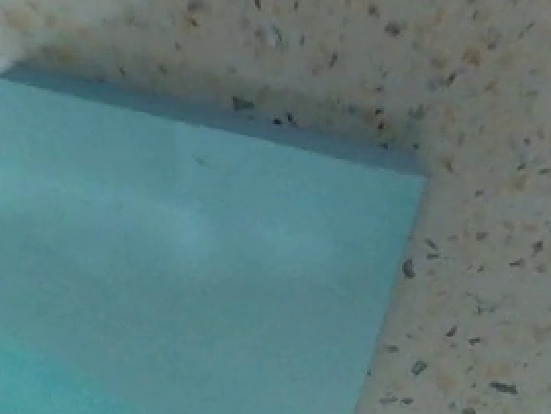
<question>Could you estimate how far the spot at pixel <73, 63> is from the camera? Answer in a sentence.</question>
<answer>In camera coordinates, the spot at pixel <73, 63> has a depth of 135 mm.</answer>
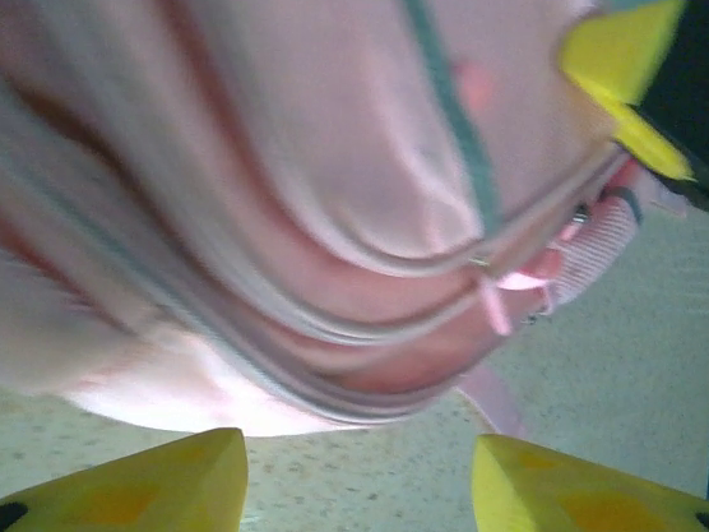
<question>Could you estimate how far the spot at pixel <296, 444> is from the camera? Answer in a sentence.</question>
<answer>In camera coordinates, the spot at pixel <296, 444> has a depth of 222 mm.</answer>
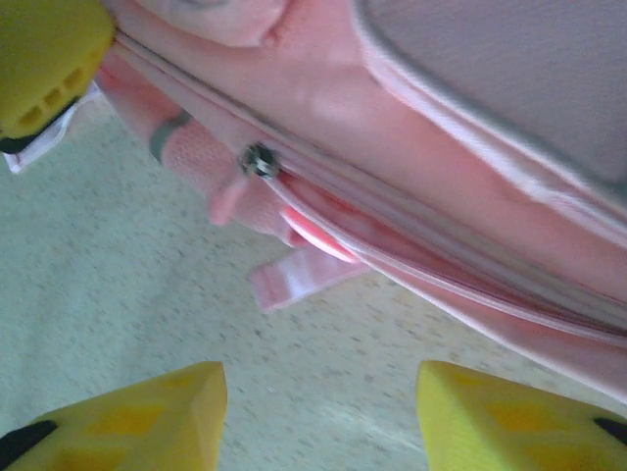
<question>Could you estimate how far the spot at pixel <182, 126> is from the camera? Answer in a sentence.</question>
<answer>In camera coordinates, the spot at pixel <182, 126> has a depth of 187 mm.</answer>
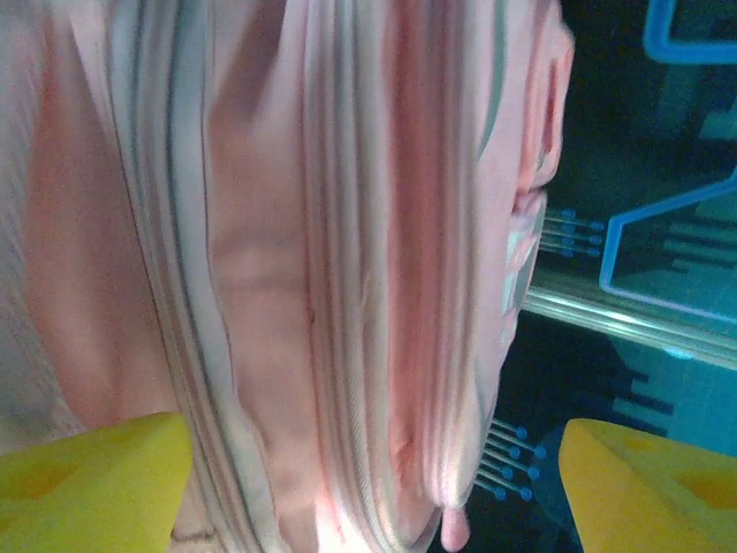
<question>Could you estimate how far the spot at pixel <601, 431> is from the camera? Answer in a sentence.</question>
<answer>In camera coordinates, the spot at pixel <601, 431> has a depth of 80 mm.</answer>
